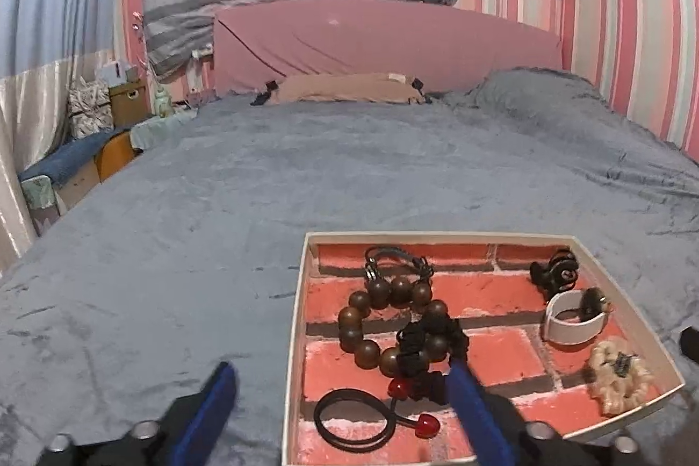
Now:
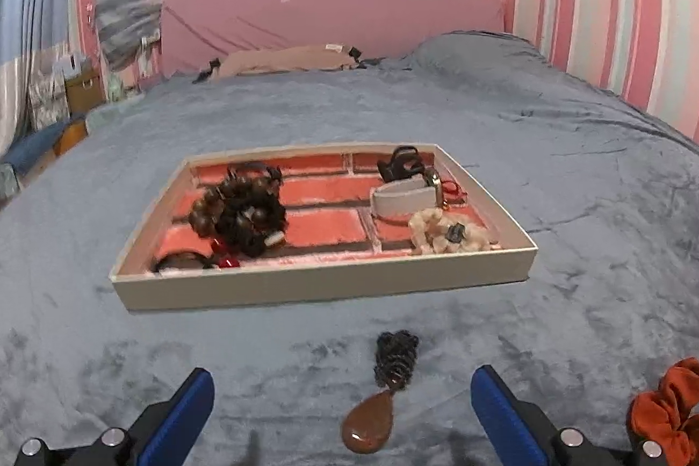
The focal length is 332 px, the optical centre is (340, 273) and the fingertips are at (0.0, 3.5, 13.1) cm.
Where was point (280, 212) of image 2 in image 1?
[465, 343]
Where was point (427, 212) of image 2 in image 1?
[602, 345]
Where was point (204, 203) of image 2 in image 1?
[354, 313]
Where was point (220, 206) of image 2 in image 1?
[370, 315]
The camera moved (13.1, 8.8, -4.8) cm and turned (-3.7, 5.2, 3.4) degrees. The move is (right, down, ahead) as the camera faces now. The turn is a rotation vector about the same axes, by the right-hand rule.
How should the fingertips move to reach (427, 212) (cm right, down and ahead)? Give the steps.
Match in image 1: (602, 345)
Lens distortion: too large to triangulate
Estimated depth ≈ 28.1 cm
Right of the camera ≈ 7.6 cm
Down from the camera ≈ -5.4 cm
Offset = (right, down, depth) − fingertips = (7.6, -5.4, 28.1) − (0.0, 3.5, 13.1) = (7.6, -8.9, 15.0) cm
Between the fingers? no
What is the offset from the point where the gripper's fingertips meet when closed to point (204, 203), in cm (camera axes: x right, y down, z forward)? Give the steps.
Match in image 1: (354, 313)
Lens distortion: too large to triangulate
Estimated depth ≈ 31.7 cm
Right of the camera ≈ -14.0 cm
Down from the camera ≈ -7.2 cm
Offset = (right, down, depth) − fingertips = (-14.0, -7.2, 31.7) − (0.0, 3.5, 13.1) = (-14.0, -10.7, 18.6) cm
Between the fingers? no
